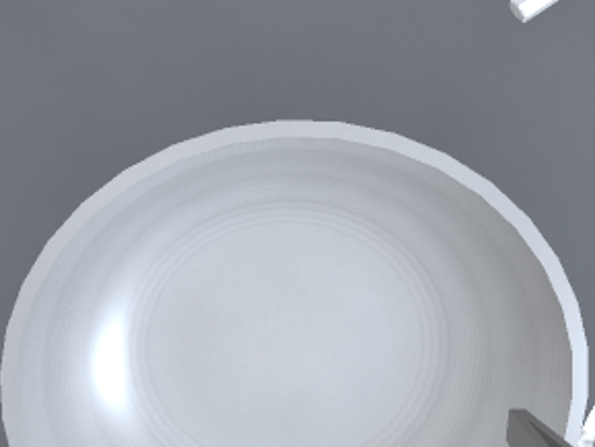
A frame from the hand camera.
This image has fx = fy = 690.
The bowl @ column 291, row 351 has a depth from the camera of 0.162 m.
From the lens, pixel column 196, row 182 is about 0.136 m away.
From the look of it, pixel column 480, row 50 is 0.146 m from the camera.
Relative to the camera, pixel column 421, row 132 sits at a depth of 0.151 m.
The camera is separated from pixel column 221, row 42 by 0.140 m.
Measured in 3D, the distance from pixel column 291, row 347 to the bowl @ column 291, row 351 is 0.001 m.
In camera coordinates, pixel column 291, row 347 has a depth of 0.162 m.
